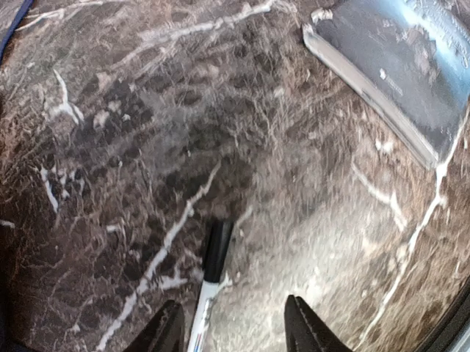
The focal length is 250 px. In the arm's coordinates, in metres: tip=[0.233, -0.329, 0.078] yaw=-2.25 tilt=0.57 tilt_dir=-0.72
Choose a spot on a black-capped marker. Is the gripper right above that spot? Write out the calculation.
Black-capped marker: at (217, 253)
Where the gripper would land: (231, 273)
Offset right in the image ~ -0.009 m
Offset up in the image ~ 0.014 m
Image right, in the arm's axes = (cos(yaw), sin(yaw)) = (cos(-2.25), sin(-2.25)) = (-0.628, -0.778)
Image up, in the arm's axes = (-sin(yaw), cos(yaw)) = (0.778, -0.628)
Move = offset right * image right + offset up * image up = -0.009 * (-0.628, -0.778) + 0.014 * (0.778, -0.628) = (0.017, -0.002) m
New position = tip + move = (0.233, -0.329) + (0.017, -0.002) = (0.250, -0.331) m
Length of the move = sqrt(0.017**2 + (-0.002)**2) = 0.017 m
Lined up (within 0.02 m)? 0.017 < 0.02, so yes
